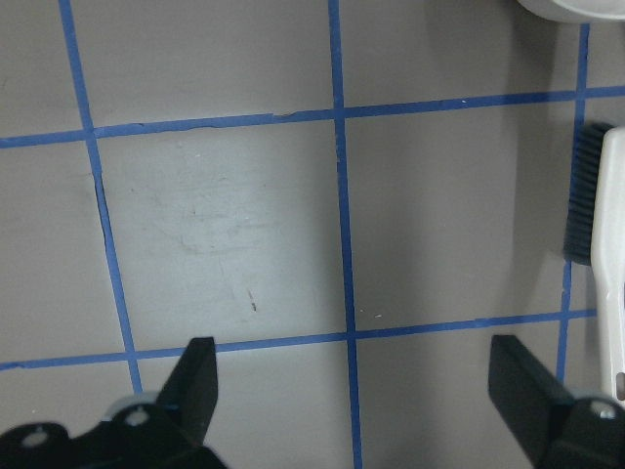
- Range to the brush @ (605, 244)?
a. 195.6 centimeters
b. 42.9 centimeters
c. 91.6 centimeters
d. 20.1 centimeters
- b
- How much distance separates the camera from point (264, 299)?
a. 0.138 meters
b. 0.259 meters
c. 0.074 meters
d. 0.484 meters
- d
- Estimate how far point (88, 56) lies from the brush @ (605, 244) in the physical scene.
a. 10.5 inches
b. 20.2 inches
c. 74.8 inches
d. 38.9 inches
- b
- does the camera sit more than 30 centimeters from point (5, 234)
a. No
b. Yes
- b
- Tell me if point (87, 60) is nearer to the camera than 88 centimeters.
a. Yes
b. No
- a
